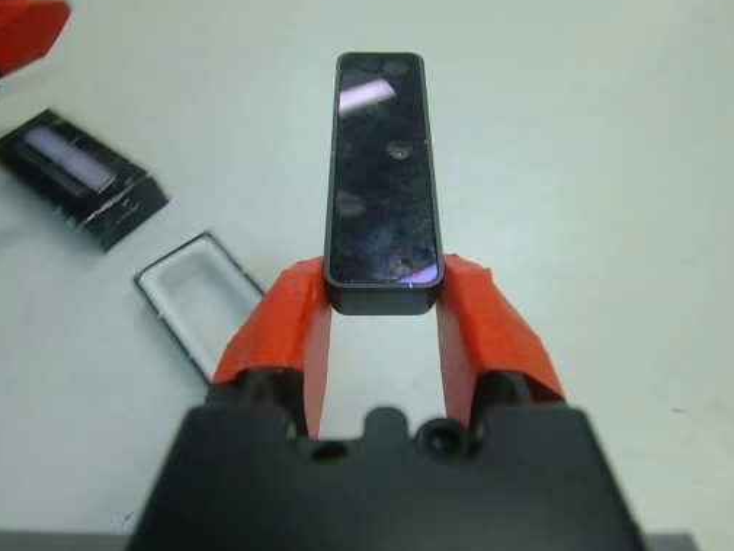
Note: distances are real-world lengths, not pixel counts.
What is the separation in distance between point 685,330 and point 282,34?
1.220 feet

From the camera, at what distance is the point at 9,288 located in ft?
0.849

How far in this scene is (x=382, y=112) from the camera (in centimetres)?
13.5

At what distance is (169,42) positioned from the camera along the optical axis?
0.385 metres

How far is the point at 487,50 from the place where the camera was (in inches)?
14.23

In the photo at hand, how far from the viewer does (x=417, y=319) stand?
235mm

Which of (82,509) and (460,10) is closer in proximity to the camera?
(82,509)

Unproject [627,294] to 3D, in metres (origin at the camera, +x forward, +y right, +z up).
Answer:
(0.236, 0.145, -0.011)

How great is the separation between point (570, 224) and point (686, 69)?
7.68 inches

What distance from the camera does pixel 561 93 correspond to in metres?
0.329

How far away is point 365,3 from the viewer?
0.405 metres

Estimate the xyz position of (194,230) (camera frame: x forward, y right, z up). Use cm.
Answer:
(27.5, -10.7, 2.7)

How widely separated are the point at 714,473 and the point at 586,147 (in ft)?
0.687

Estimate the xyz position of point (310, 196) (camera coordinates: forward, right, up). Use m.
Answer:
(0.285, -0.036, 0.050)

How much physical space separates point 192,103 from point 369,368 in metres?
0.251

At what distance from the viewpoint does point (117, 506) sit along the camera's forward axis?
192 millimetres

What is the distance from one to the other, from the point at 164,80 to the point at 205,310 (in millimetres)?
221

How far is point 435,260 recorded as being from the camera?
0.108 m

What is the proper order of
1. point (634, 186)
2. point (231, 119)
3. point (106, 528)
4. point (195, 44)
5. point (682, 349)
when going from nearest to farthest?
point (106, 528)
point (682, 349)
point (634, 186)
point (231, 119)
point (195, 44)

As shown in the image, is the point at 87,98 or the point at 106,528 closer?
the point at 106,528

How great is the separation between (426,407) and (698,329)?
152 millimetres

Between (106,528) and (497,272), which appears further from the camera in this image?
(497,272)

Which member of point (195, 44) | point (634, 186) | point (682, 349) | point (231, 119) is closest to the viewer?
point (682, 349)
